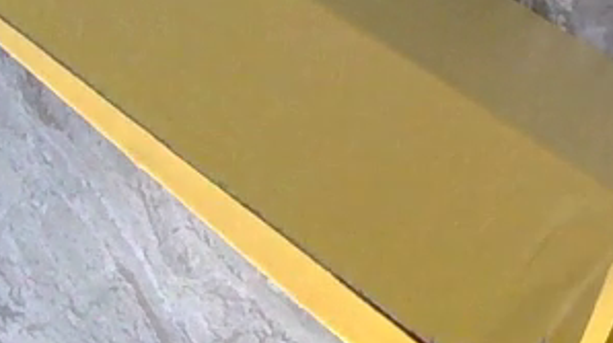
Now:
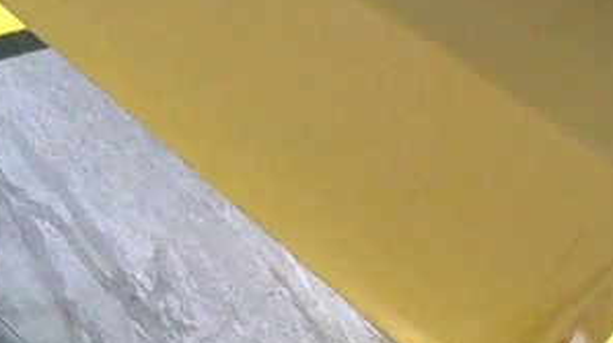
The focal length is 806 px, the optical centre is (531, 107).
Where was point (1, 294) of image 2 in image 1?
out of view
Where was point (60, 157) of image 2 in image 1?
out of view
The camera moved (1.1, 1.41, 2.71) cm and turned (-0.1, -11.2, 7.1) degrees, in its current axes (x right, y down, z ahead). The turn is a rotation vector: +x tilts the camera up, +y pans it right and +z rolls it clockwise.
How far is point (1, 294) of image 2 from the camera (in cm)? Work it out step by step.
Same point in image 1: out of view, so can't triangulate
Depth by eye ≈ 41.9 cm
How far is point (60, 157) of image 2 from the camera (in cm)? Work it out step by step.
Same point in image 1: out of view, so can't triangulate
Depth by eye ≈ 37.3 cm
